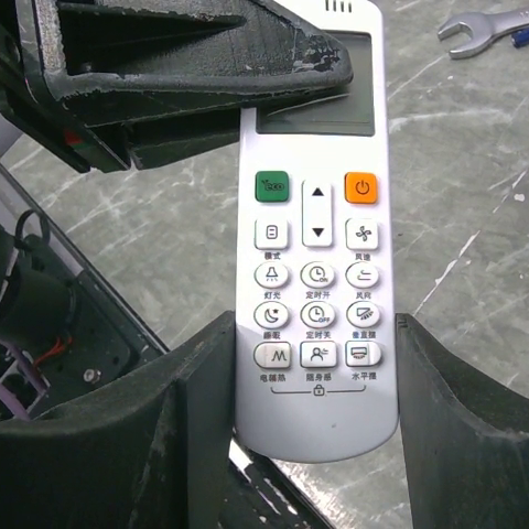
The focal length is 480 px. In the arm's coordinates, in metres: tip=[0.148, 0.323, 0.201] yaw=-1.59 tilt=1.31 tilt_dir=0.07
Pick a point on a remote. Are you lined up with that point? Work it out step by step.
Remote: pixel (315, 313)
Spot straight below the gripper: (317, 322)
Error right in the picture ≈ 0.005 m
Error up in the picture ≈ -0.003 m
Picture right, in the arm's axes = (cos(yaw), sin(yaw)) = (cos(-1.59), sin(-1.59)) = (-0.019, -1.000)
Picture up, in the arm's axes = (-sin(yaw), cos(yaw)) = (1.000, -0.019)
Move = error right × picture right + error up × picture up = 0.005 × (-0.019, -1.000) + (-0.003) × (1.000, -0.019) = (-0.003, -0.005) m
Goal = tip + move = (0.148, 0.323) + (-0.003, -0.005) = (0.145, 0.318) m
Distance to move = √((-0.003)² + (-0.005)²) = 0.006 m
Lined up (within 0.02 m)? 0.006 < 0.02, so yes
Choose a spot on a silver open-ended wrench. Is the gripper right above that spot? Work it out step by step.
Silver open-ended wrench: pixel (484, 27)
Spot straight below the gripper: (317, 322)
Error right in the picture ≈ 0.076 m
Error up in the picture ≈ 0.303 m
Picture right, in the arm's axes = (cos(yaw), sin(yaw)) = (cos(-1.59), sin(-1.59)) = (-0.019, -1.000)
Picture up, in the arm's axes = (-sin(yaw), cos(yaw)) = (1.000, -0.019)
Move = error right × picture right + error up × picture up = 0.076 × (-0.019, -1.000) + 0.303 × (1.000, -0.019) = (0.302, -0.082) m
Goal = tip + move = (0.148, 0.323) + (0.302, -0.082) = (0.450, 0.241) m
Distance to move = √(0.302² + (-0.082)²) = 0.313 m
Lined up (within 0.02 m)? 0.313 ≥ 0.02, so no
